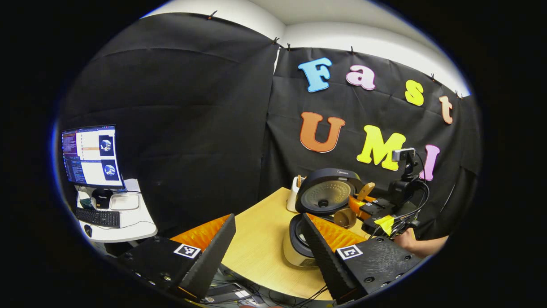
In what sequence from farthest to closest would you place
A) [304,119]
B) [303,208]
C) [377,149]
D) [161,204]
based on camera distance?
[304,119] > [377,149] > [161,204] > [303,208]

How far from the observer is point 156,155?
1.809ft

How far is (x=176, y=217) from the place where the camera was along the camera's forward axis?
2.234ft

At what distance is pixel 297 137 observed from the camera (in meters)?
1.005

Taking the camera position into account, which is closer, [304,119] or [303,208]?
[303,208]

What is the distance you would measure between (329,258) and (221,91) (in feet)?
2.934

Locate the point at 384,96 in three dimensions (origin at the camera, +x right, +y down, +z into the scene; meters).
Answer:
(0.748, -0.444, 0.679)

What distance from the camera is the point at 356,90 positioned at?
2.526 feet

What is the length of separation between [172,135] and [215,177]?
41.1 cm

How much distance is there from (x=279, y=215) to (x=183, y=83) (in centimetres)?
90.5

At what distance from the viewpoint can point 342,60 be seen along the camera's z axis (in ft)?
2.487

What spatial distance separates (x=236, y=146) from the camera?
3.042 ft

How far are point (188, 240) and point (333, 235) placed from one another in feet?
0.382

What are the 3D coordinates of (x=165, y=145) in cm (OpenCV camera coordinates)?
(-55.1, -5.1, 58.0)

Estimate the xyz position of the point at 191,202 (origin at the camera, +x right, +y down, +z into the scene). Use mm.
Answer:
(-520, 345, 755)

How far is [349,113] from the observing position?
83.7 cm

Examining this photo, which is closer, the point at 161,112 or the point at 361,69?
the point at 161,112

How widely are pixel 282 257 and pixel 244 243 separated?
0.516ft

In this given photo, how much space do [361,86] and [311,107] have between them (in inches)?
16.26

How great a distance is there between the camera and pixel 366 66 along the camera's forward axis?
67.8 centimetres

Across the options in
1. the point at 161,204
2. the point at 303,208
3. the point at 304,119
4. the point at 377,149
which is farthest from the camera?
the point at 304,119

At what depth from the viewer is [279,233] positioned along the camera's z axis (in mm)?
527
